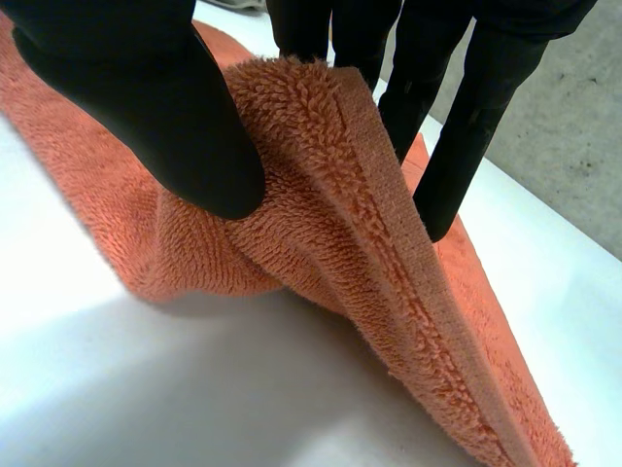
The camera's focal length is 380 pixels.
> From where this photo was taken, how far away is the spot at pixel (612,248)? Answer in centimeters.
54.9 cm
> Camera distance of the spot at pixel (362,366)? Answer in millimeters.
177 mm
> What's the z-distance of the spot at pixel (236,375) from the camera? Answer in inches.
6.0 in
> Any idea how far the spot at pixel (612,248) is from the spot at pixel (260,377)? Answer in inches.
23.9 in
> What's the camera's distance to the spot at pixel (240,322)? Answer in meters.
0.167 m
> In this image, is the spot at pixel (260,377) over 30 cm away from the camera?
no
